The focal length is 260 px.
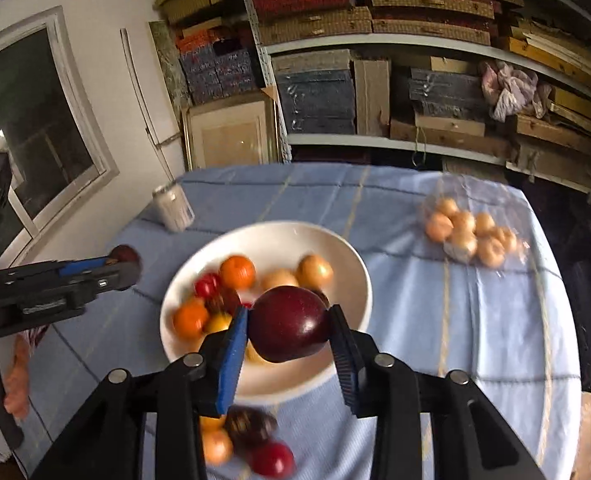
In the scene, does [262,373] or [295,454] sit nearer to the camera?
[295,454]

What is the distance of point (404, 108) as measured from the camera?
1062 millimetres

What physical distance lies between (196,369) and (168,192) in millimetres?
430

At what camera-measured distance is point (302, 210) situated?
450 mm

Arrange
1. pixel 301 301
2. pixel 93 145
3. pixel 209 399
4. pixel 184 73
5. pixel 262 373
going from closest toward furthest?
pixel 209 399 → pixel 301 301 → pixel 262 373 → pixel 93 145 → pixel 184 73

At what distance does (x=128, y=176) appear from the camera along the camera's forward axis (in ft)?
3.929

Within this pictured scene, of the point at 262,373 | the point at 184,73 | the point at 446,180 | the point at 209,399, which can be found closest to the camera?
the point at 209,399

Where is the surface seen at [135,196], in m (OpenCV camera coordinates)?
(-0.928, -0.259, 1.261)

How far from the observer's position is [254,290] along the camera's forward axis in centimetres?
32.5

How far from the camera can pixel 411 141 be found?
1059 mm

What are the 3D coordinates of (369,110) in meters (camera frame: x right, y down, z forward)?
(0.362, -0.634, 1.094)

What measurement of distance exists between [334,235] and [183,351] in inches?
9.36

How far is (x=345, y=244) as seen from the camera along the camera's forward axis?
319mm

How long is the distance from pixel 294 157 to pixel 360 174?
1.029 m

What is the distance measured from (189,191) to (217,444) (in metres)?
0.556

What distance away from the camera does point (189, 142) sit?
1.425 m

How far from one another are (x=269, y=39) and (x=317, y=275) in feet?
4.022

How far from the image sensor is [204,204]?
0.529m

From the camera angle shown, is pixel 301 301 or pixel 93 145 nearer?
pixel 301 301

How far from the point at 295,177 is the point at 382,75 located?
0.850 m

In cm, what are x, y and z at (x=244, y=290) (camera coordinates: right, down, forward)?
(-6.8, 6.6, 32.7)

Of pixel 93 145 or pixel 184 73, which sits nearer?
pixel 93 145

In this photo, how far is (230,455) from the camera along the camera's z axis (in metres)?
0.173
